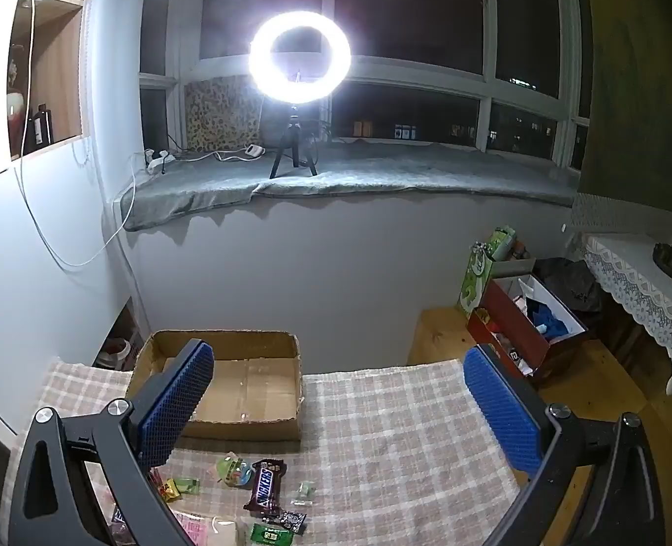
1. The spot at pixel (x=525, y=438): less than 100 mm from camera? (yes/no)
Yes.
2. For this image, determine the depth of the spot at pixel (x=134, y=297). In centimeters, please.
83
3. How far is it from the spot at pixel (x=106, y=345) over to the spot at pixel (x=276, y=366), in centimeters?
73
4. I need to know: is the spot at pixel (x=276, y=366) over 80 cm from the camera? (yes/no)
No.
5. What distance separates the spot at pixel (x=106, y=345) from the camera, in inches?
31
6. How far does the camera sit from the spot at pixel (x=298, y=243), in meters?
0.82
